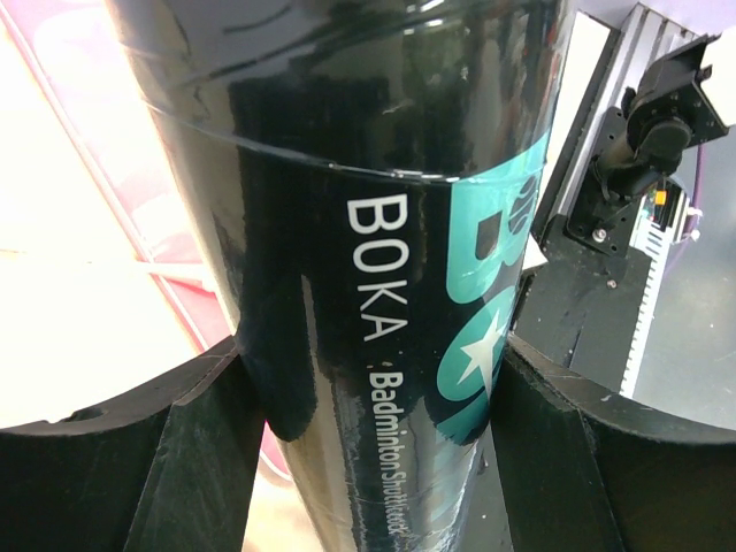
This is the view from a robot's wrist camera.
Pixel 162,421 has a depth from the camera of 7 centimetres.
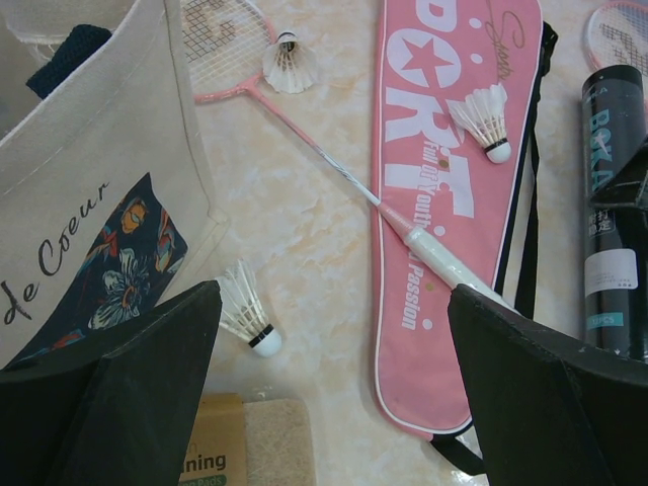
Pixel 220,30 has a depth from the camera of 49 centimetres.
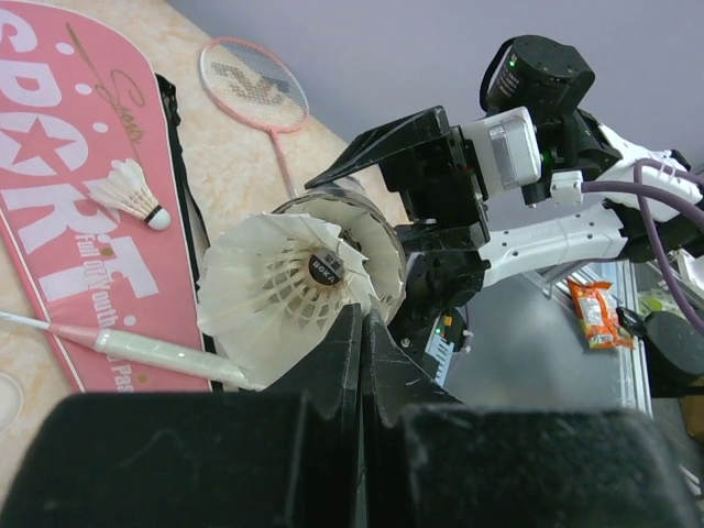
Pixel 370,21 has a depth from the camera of 75 centimetres.
